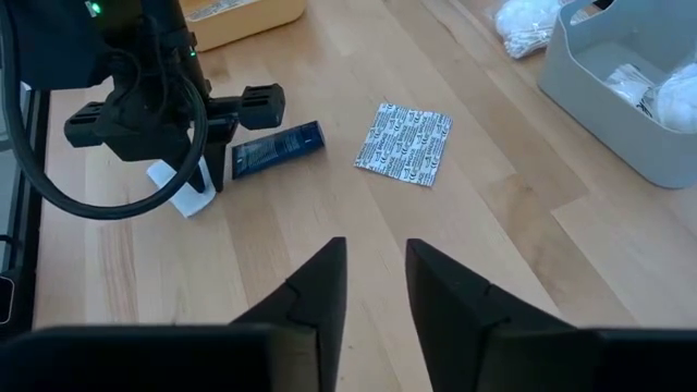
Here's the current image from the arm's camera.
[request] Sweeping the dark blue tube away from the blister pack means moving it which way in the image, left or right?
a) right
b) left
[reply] b
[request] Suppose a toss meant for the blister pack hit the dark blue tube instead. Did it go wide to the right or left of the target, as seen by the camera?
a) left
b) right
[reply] a
